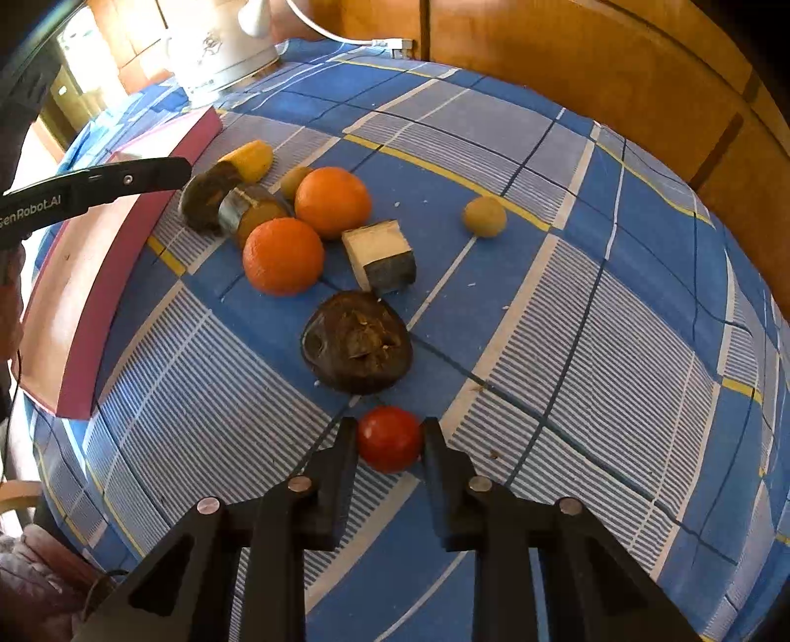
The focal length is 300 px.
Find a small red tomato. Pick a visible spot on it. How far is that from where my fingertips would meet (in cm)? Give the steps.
Where the fingertips would meet: pixel (391, 428), depth ≈ 12.9 cm
Small red tomato: pixel (389, 438), depth ≈ 10.7 cm
Ahead = object depth - fingertip depth = 10.7 - 12.9 = -2.2 cm
Right of the fingertips ≈ -0.1 cm
Down from the fingertips ≈ -0.2 cm
Total distance = √(ahead² + right² + down²) = √((-2.2)² + (-0.1)² + (-0.2)²) = 2.2 cm
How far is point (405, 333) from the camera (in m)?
0.13
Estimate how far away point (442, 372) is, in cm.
13.6
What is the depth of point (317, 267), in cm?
13.6
